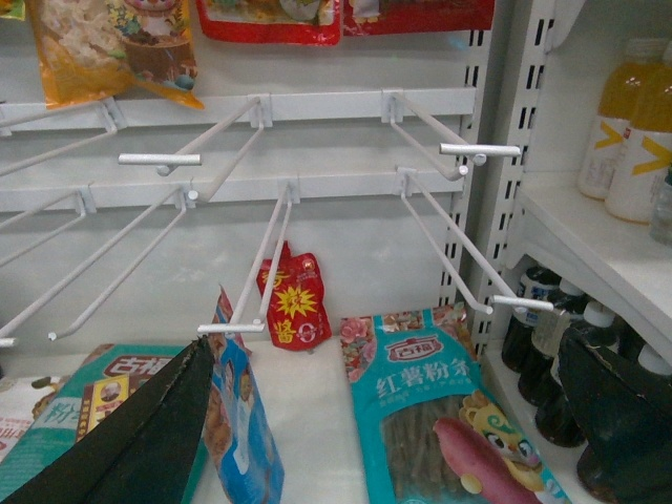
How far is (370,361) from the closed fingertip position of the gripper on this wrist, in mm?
513

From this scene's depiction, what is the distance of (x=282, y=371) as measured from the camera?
2.020ft

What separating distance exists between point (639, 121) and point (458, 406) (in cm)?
36.7

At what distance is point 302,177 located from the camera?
519 millimetres

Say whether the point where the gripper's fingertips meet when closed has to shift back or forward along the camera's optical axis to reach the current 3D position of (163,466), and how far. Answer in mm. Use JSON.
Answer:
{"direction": "back", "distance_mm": 24}

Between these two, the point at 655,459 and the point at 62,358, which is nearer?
the point at 655,459

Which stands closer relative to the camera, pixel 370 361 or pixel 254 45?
pixel 254 45

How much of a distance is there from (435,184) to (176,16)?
0.346 metres

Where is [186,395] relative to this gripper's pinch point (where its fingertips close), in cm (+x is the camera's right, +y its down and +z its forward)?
(-4.0, 0.4, -1.7)

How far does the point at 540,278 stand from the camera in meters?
0.601

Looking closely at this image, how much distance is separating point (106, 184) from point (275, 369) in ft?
1.095

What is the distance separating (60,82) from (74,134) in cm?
7.6

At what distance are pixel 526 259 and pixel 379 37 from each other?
370 millimetres

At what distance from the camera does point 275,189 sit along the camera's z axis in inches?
20.58

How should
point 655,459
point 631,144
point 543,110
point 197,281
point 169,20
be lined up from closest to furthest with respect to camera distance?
point 655,459 < point 169,20 < point 631,144 < point 543,110 < point 197,281

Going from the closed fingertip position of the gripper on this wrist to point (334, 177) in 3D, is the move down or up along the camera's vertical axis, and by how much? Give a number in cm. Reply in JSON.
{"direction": "up", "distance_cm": 13.0}

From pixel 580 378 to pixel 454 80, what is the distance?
48.9 centimetres

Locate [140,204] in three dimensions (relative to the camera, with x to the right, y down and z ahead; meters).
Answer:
(-0.255, -0.074, 0.517)

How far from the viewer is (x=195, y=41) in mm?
450

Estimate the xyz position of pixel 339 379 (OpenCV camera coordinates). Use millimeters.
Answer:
(-10, 165, 599)

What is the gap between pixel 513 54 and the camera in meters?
0.511

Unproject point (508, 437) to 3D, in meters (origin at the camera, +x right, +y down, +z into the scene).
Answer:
(0.181, 0.195, 0.468)

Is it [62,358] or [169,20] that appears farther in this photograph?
[62,358]

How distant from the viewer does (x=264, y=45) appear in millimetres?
459

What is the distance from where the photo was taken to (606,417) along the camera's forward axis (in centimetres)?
8.5

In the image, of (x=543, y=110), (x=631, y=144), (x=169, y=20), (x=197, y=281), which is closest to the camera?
(x=169, y=20)

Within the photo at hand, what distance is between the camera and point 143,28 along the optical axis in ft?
1.303
